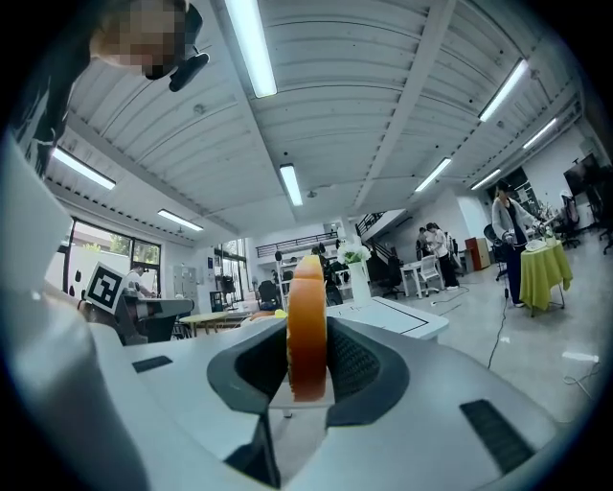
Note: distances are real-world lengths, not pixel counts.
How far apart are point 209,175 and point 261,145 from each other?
118.6 cm

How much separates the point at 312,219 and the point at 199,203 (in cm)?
306.1

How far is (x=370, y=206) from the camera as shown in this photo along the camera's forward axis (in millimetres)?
4303

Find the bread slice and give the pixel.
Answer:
[306, 321]

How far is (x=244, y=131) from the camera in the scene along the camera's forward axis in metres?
1.513

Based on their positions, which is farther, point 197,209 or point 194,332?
point 197,209

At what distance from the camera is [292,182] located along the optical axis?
2.246 metres

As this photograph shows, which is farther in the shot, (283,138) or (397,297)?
(397,297)

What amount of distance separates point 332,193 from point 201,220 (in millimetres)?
3486

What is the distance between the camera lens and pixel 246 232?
4.343 m

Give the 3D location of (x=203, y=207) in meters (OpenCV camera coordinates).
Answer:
(-2.449, -0.910, 2.856)

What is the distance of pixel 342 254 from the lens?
724 millimetres

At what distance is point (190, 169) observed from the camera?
1788 millimetres

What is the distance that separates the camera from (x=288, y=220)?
14.311 ft

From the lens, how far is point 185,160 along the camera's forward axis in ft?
5.255

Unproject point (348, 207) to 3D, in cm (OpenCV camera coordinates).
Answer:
(122.7, -123.4, 437.5)

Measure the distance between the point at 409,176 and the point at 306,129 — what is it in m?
2.849

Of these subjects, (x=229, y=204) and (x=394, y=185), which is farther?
(x=394, y=185)
